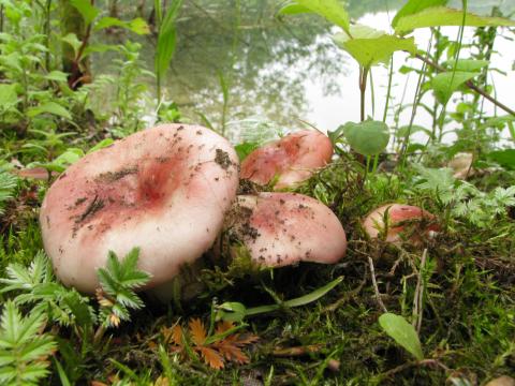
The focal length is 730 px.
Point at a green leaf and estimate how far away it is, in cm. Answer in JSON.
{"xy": [296, 300], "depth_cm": 30.9}
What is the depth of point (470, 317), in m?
0.304
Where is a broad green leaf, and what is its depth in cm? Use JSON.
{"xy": [372, 45], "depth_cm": 33.0}
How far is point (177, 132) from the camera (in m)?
0.328
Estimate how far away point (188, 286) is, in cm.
30.7
